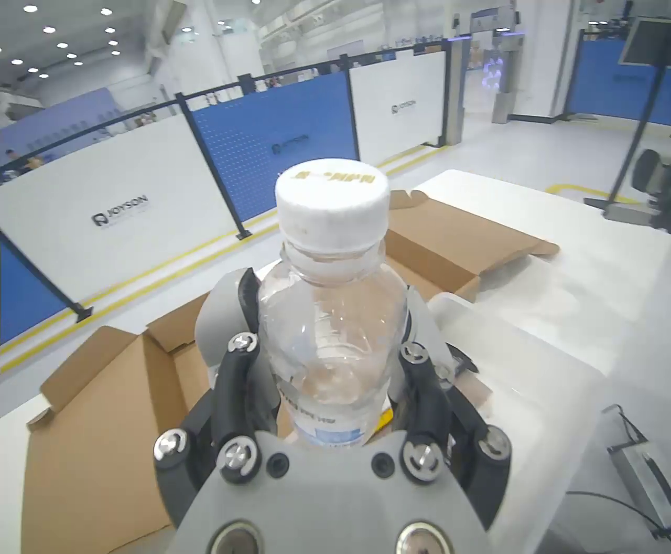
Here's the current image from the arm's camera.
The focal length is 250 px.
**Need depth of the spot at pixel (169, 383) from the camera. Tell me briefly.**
0.39 m from the camera.

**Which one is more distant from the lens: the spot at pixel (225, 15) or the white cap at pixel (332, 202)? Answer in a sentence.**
It would be the spot at pixel (225, 15).

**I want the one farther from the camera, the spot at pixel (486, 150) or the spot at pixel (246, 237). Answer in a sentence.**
My answer is the spot at pixel (486, 150).

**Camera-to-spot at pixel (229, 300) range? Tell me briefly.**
Estimated at 0.11 m.

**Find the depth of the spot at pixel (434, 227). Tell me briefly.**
0.55 m or so.

